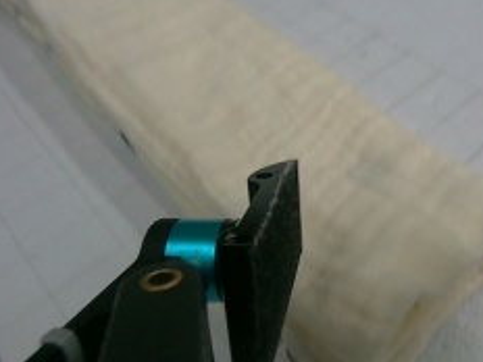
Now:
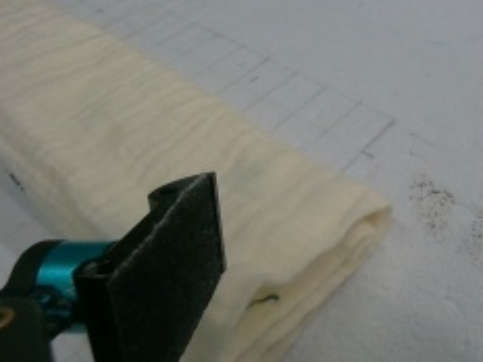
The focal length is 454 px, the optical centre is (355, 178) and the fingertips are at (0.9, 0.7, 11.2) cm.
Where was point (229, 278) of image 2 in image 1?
[380, 288]
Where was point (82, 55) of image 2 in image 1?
[195, 12]
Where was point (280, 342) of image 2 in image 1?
[413, 350]
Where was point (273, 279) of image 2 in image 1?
[428, 293]
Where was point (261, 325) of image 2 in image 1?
[403, 336]
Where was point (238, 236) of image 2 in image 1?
[379, 240]
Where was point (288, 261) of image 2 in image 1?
[438, 272]
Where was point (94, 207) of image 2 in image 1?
[221, 188]
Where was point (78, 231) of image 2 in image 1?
[197, 209]
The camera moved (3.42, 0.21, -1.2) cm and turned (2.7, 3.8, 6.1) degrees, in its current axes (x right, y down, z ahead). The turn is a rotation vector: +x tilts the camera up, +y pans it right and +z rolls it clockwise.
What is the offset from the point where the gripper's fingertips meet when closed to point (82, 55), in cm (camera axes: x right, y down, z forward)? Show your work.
In image 1: (195, 12)
Lens distortion: small
With the camera's turn undone = (195, 12) rotated by (-2.7, -3.8, -6.1) degrees = (147, 51)
Disparity in x = 147 − 82 = 65 px
Pixels from centre = 147 − 355 = -208 px
Depth = (focal length × move right − pixels from centre × move ahead) / disparity = (454 × 3.42 − (-208) × (-1.2)) / 65 = (1552.68 − 249.6) / 65 = 1303.08 / 65 = 20.0 cm
Right of the camera ≈ -12.2 cm
Down from the camera ≈ -5.5 cm
From the fingertips = (right, down, depth) − fingertips = (-12.2, -5.5, 20.0) − (0.9, 0.7, 11.2) = (-13.1, -6.2, 8.8) cm
Would closing now pinch that exact spot? no
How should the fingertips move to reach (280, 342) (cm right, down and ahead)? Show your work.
In image 1: (413, 350)
Lens distortion: small
With the camera's turn undone = (413, 350) rotated by (-2.7, -3.8, -6.1) degrees = (403, 368)
Disparity in x = 403 − 280 = 123 px
Pixels from centre = 403 − 355 = 48 px
Depth = (focal length × move right − pixels from centre × move ahead) / disparity = (454 × 3.42 − 48 × (-1.2)) / 123 = (1552.68 − (-57.6)) / 123 = 1610.28 / 123 = 13.1 cm
Right of the camera = (x − centre x) × depth / focal length = (280 − 355) × 13.1 / 454 = -2.2 cm
Down from the camera = (y − centre y) × depth / focal length = (342 − 178) × 13.1 / 454 = 4.7 cm
From the fingertips = (right, down, depth) − fingertips = (-2.2, 4.7, 13.1) − (0.9, 0.7, 11.2) = (-3.1, 4.0, 1.9) cm
Would closing now pinch that exact spot? no
